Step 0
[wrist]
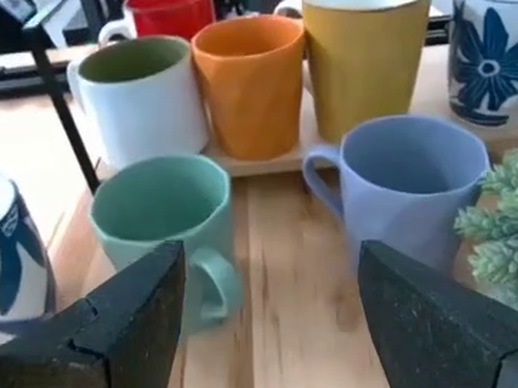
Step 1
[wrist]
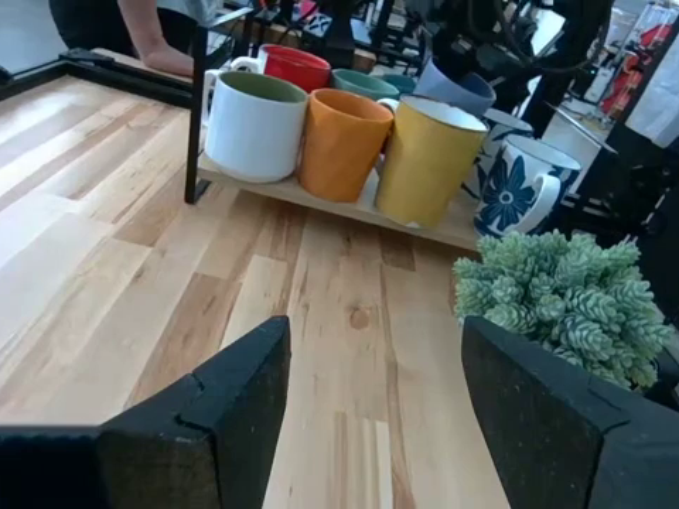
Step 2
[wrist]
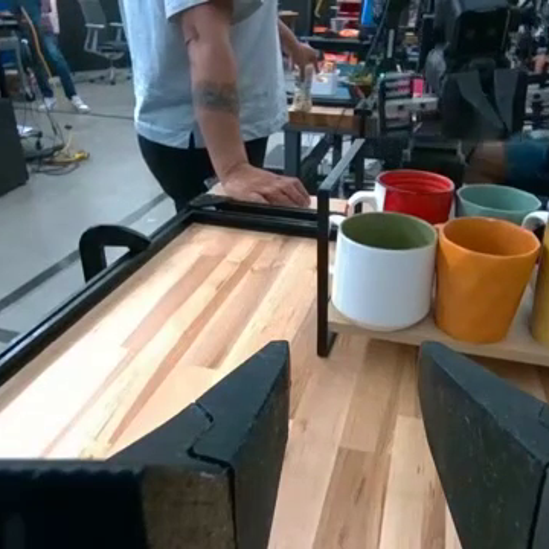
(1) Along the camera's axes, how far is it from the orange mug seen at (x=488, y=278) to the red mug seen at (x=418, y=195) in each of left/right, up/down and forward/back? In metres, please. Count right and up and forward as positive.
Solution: (-0.040, +0.087, +0.099)
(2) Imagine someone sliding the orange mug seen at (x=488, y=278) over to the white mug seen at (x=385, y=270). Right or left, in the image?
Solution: left
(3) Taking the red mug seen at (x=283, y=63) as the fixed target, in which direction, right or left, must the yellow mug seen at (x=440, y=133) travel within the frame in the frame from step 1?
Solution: left
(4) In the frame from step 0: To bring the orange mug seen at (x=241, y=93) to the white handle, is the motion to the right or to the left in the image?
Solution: left
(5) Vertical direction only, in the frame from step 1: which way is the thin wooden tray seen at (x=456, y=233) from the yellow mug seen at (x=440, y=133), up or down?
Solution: down
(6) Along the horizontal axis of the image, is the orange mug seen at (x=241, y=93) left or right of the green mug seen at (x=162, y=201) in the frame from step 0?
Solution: right
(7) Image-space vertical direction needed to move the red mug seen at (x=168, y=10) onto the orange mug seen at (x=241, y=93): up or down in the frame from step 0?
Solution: down
